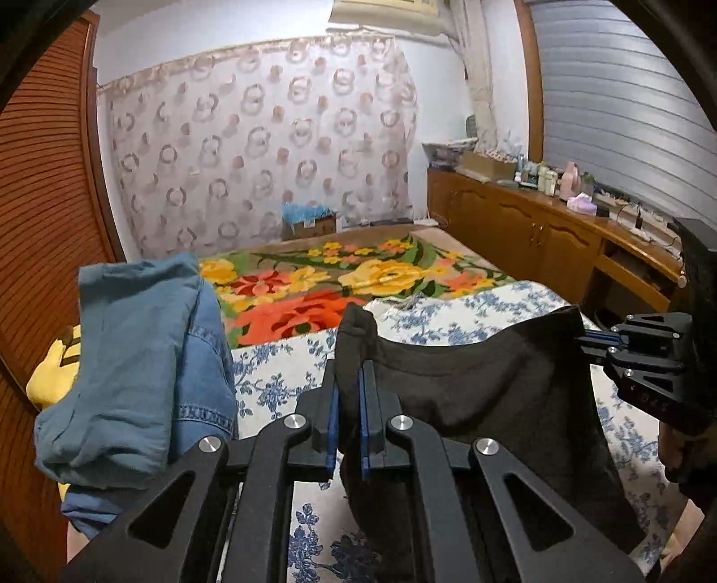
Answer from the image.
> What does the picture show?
It shows black grippers holding a dark garment above a bed in a bedroom, with a stack of folded blue clothes beside it.
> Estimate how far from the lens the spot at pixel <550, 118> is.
112.0 cm
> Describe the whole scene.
This is a bedroom where black grippers hold up a dark piece of cloth over a bed with floral bedding. A pile of folded blue clothes sits on the left, in front of a reddish-brown slatted door. Wooden cabinets with bottles and boxes on top run along the right side, below a window with closed blinds.
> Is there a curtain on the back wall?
Yes, a pale patterned curtain hangs there.
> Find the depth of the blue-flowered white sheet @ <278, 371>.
28.3 cm
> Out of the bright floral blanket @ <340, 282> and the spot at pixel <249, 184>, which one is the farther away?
The spot at pixel <249, 184>
